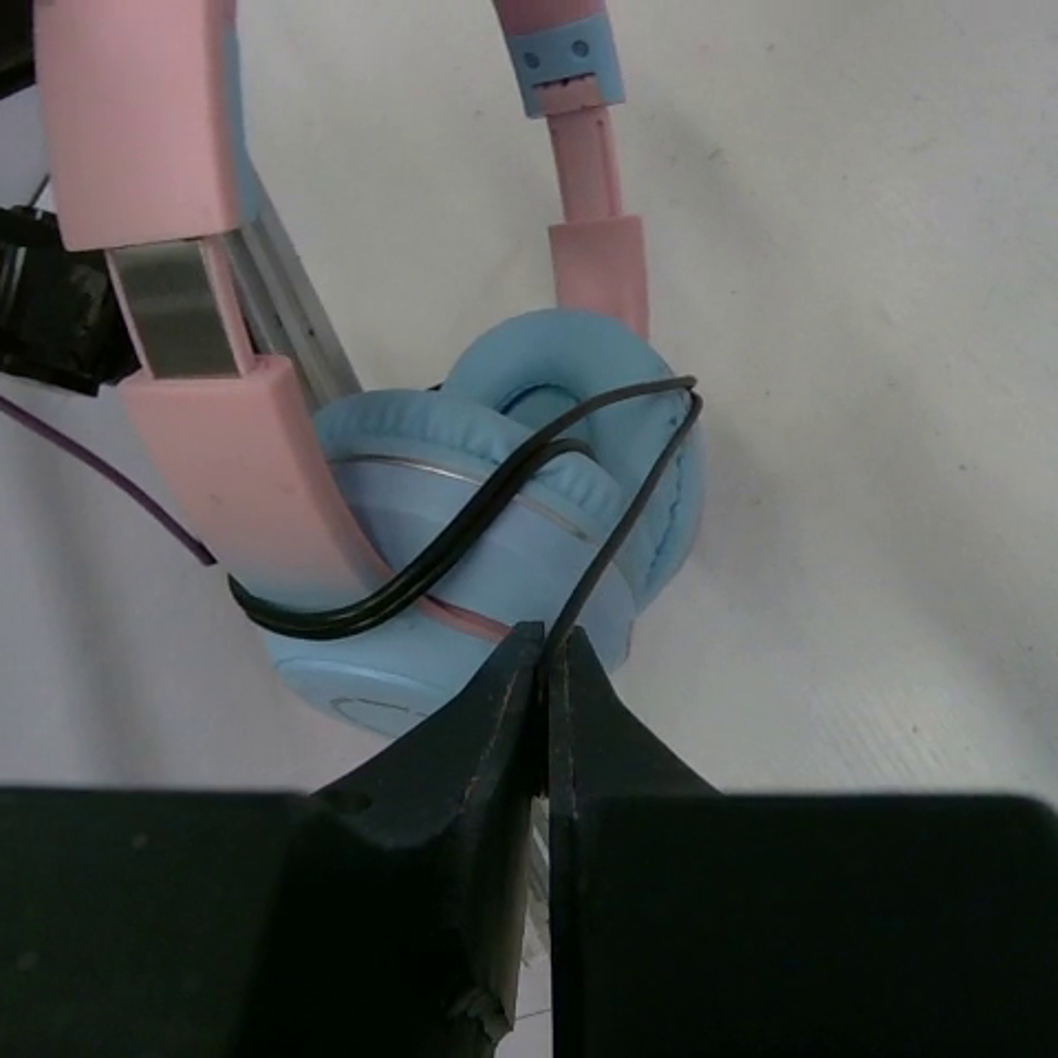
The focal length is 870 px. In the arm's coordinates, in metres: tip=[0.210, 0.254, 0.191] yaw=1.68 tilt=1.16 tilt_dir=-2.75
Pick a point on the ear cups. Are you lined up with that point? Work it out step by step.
Ear cups: pixel (521, 552)
Going straight down, the gripper lands at: (850, 672)
Error right in the picture ≈ -0.007 m
Error up in the picture ≈ 0.016 m
Picture right, in the arm's axes = (cos(yaw), sin(yaw)) = (cos(1.68), sin(1.68)) = (-0.109, 0.994)
Picture up, in the arm's axes = (-sin(yaw), cos(yaw)) = (-0.994, -0.109)
Move = error right × picture right + error up × picture up = -0.007 × (-0.109, 0.994) + 0.016 × (-0.994, -0.109) = (-0.015, -0.009) m
Target = tip + move = (0.210, 0.254) + (-0.015, -0.009) = (0.195, 0.245) m
Length of the move = √((-0.015)² + (-0.009)²) = 0.017 m
Lined up (within 0.02 m)? 0.017 < 0.02, so yes
